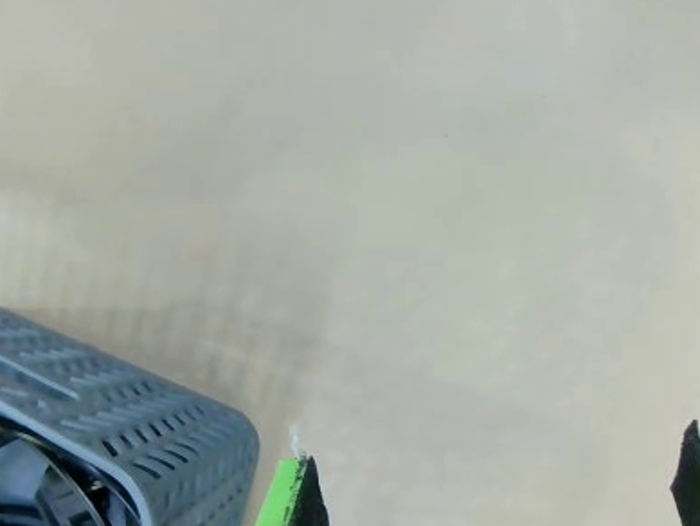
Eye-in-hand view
Query: In this picture, how far from the camera is the spot at (454, 269)?
(A) 133.5 centimetres
(B) 63.4 centimetres
(C) 30.1 centimetres
(D) 281.4 centimetres
Result: C
Query: please estimate depth for the spot at (164, 195)
(A) 33.5 centimetres
(B) 15.7 centimetres
Result: A
Query: What's the distance from my viewpoint to the spot at (222, 514)?
(A) 28.6 centimetres
(B) 8.7 centimetres
(C) 15.8 centimetres
(D) 4.8 centimetres
Result: A
Query: Find the distance between the spot at (94, 391) and the camera.
(A) 27.4 centimetres
(B) 13.3 centimetres
Result: A
Query: Where along the depth axis is the spot at (659, 49), counting from the camera?
(A) 40.5 centimetres
(B) 27.9 centimetres
(C) 58.8 centimetres
(D) 19.2 centimetres
Result: B
